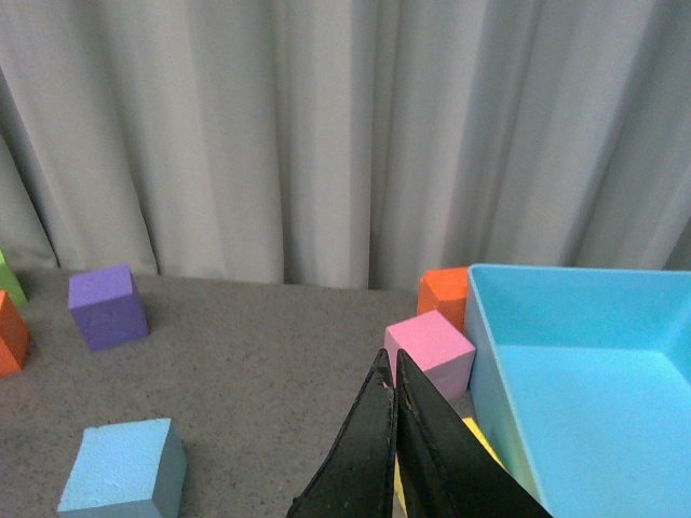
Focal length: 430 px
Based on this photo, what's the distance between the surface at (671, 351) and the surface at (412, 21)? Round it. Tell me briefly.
The surface at (671, 351) and the surface at (412, 21) are 44 cm apart.
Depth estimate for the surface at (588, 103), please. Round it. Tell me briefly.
In camera coordinates, the surface at (588, 103) has a depth of 43 cm.
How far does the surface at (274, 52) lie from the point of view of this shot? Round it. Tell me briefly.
The surface at (274, 52) lies at roughly 44 cm from the camera.
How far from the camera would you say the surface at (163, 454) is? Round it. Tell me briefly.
The surface at (163, 454) has a depth from the camera of 29 cm.
